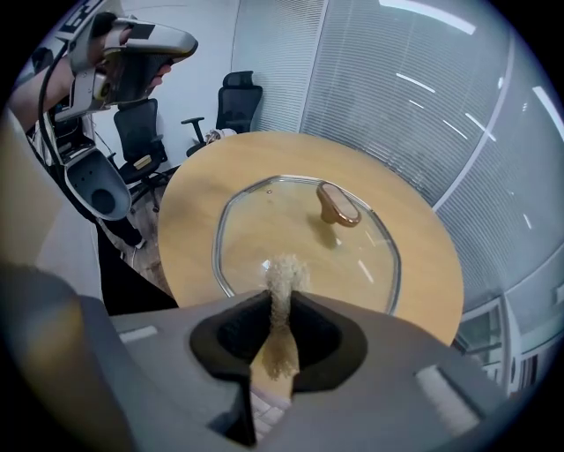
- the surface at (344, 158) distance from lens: 20.3 in.
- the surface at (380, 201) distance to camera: 12.7 in.
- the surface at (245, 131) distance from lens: 39.3 in.
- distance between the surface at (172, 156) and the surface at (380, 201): 86.7 in.
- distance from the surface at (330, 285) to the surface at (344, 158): 21.7 in.
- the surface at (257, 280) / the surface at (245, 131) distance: 49.7 in.
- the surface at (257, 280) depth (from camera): 5.8 in.
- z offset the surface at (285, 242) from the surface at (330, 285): 1.2 in.
